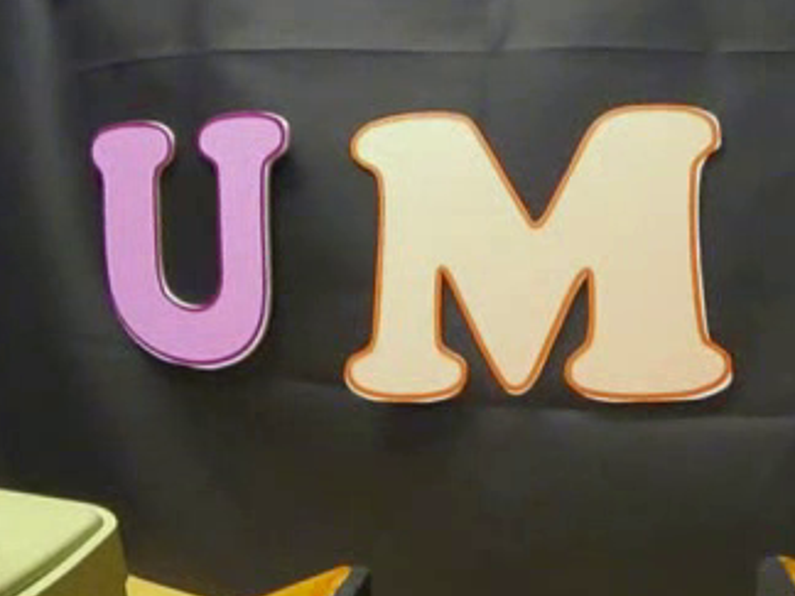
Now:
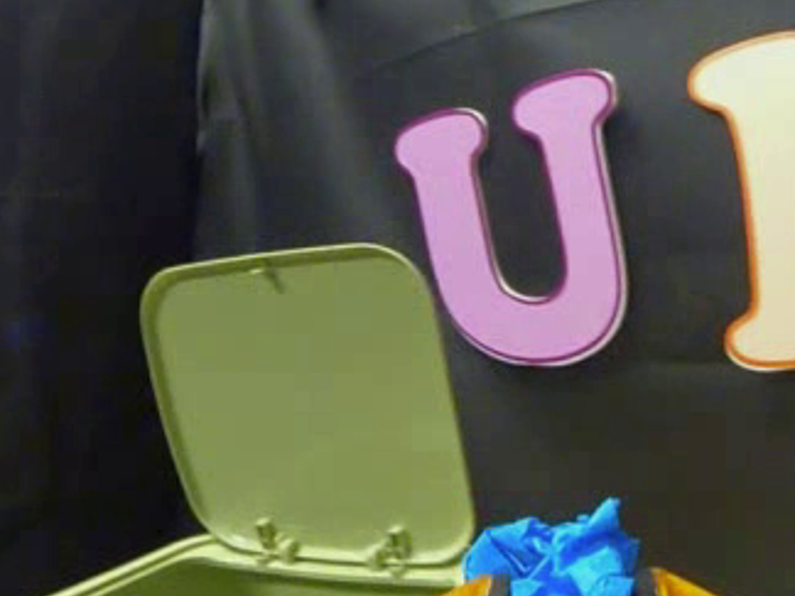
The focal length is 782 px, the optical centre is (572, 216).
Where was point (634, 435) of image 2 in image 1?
[261, 440]
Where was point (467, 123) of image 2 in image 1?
[157, 137]
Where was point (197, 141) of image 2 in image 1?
out of view
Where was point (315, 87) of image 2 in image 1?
[33, 69]
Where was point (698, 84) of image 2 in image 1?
[359, 144]
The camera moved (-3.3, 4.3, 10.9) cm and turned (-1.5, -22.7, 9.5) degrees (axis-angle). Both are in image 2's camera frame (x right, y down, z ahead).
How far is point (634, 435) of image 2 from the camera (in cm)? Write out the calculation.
In image 1: (261, 440)
Lens distortion: too large to triangulate
Depth ≈ 73.3 cm
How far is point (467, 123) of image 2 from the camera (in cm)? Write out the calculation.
In image 1: (157, 137)
Lens distortion: too large to triangulate
Depth ≈ 83.7 cm
